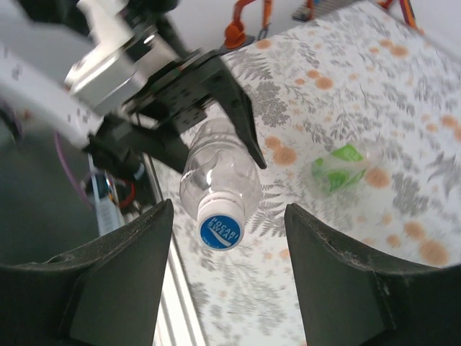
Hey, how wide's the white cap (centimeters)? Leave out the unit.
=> 2.9
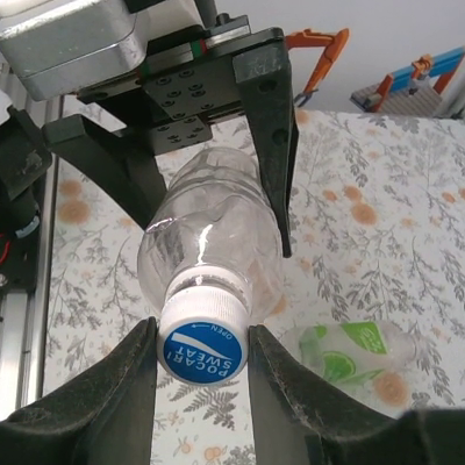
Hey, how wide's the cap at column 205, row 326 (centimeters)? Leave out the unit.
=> 2.7
